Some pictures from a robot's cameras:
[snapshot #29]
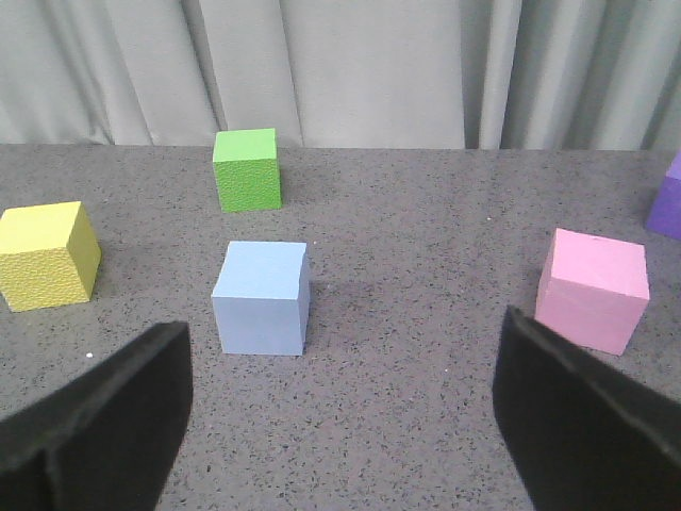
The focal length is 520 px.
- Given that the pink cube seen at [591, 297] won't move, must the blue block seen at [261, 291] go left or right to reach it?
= right
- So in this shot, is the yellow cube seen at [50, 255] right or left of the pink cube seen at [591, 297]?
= left
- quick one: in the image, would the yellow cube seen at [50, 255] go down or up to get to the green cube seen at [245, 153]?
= up
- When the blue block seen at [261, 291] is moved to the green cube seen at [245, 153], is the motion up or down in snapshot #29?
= up
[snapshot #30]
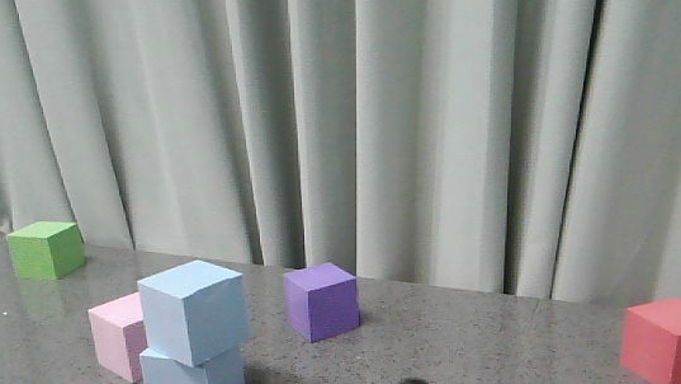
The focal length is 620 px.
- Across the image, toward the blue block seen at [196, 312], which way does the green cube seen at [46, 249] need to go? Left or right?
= right
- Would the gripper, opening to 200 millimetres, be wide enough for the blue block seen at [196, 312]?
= yes
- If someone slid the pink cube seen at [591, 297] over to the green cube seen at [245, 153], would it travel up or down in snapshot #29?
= up
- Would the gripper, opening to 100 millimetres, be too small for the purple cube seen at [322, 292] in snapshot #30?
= no
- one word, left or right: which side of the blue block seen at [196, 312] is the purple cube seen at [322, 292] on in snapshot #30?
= right
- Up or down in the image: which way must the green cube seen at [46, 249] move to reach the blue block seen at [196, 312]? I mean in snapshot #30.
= down
